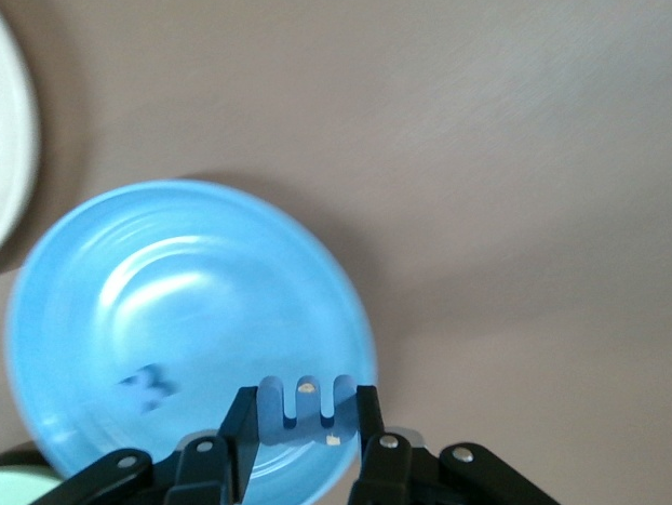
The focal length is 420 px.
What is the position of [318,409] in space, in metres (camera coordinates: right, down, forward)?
(-0.006, 0.056, 0.147)

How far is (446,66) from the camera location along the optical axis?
205mm

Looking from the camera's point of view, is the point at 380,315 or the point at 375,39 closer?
the point at 375,39

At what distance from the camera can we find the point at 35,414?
0.230 m

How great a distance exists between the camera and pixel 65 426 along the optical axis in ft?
0.777

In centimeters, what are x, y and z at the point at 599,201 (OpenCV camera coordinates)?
(13.2, -2.5, 20.9)

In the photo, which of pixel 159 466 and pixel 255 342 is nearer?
pixel 159 466

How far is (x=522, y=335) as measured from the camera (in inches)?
8.82

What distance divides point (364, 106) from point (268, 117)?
0.164 feet

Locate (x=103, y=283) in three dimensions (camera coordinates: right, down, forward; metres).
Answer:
(-0.130, 0.018, 0.232)

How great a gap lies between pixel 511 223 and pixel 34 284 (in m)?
0.253

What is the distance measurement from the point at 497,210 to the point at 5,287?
11.29 inches

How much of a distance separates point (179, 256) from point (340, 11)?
5.94 inches

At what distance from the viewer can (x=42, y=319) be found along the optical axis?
0.229 meters

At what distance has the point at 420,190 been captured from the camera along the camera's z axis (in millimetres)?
216

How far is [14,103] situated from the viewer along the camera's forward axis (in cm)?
22.1

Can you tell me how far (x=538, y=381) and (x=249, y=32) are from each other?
0.239 m

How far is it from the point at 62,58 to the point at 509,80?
23.3 cm

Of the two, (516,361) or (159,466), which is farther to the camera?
(516,361)

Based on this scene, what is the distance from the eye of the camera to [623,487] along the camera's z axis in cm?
23.3

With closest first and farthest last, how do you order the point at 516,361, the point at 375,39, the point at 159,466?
the point at 159,466 < the point at 375,39 < the point at 516,361

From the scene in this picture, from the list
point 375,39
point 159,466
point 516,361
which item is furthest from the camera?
point 516,361

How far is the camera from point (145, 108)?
0.729 ft
